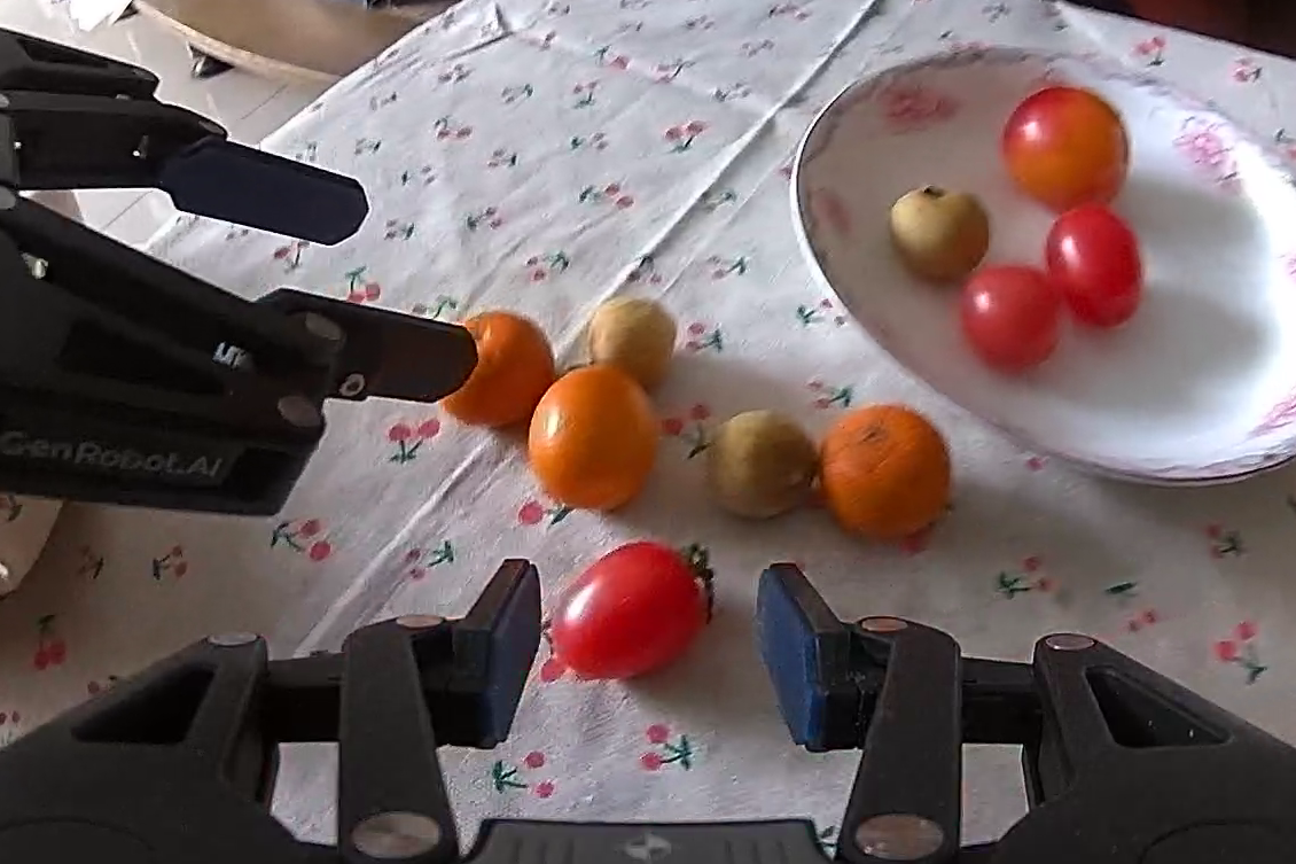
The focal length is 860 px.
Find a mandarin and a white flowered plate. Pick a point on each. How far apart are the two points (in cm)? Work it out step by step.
Mandarin: pixel (592, 444), depth ≈ 19.8 cm
White flowered plate: pixel (1235, 366), depth ≈ 20.8 cm
Gap across the image ≈ 18.6 cm
Depth gap = 20.8 - 19.8 = 1.0 cm
Total distance = √(gap across the image² + depth gap²) = √(18.6² + 1.0²) = 18.6 cm
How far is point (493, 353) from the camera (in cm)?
21.7
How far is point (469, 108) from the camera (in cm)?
32.8
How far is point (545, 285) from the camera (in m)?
0.263
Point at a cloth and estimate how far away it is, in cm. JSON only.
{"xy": [585, 133], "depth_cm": 31.1}
